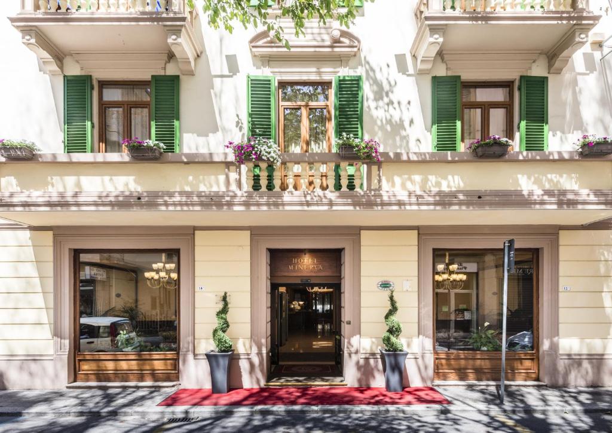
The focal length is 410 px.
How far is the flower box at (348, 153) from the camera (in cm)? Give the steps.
Edges: (337, 152), (356, 152)
Physical size ≈ 34.1 cm
Apparent size = 356 − 337 = 19 px
Depth = focal length × physical size / apparent size = 410 × 34.1 / 19 = 735.8 cm
